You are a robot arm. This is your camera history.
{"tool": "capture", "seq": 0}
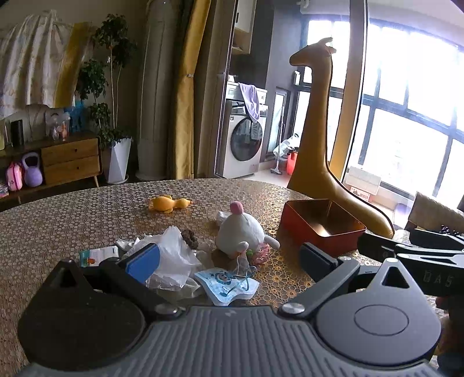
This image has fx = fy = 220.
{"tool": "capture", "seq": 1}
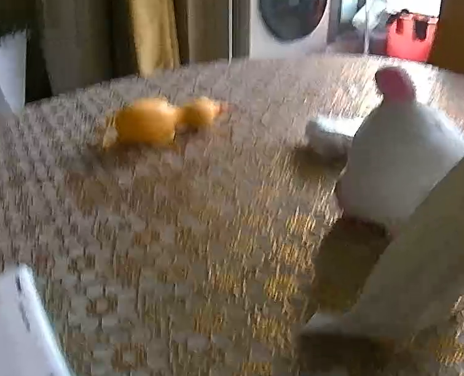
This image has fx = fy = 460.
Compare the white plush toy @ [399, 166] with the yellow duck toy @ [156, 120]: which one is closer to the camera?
white plush toy
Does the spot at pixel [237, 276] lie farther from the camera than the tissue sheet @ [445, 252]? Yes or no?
Yes
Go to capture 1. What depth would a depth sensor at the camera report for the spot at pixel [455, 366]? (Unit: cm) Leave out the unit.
20.4
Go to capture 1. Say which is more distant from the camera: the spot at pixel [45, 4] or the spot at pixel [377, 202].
spot at pixel [45, 4]
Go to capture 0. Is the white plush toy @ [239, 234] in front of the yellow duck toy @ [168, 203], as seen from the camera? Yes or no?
Yes
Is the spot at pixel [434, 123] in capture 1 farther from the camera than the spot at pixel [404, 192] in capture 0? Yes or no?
No
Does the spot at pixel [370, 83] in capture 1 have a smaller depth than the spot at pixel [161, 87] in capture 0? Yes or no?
Yes
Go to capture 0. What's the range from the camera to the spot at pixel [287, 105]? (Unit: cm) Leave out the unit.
267.5
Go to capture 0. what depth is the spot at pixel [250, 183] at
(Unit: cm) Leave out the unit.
83.6
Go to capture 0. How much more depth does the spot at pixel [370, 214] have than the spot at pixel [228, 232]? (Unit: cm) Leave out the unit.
41.8
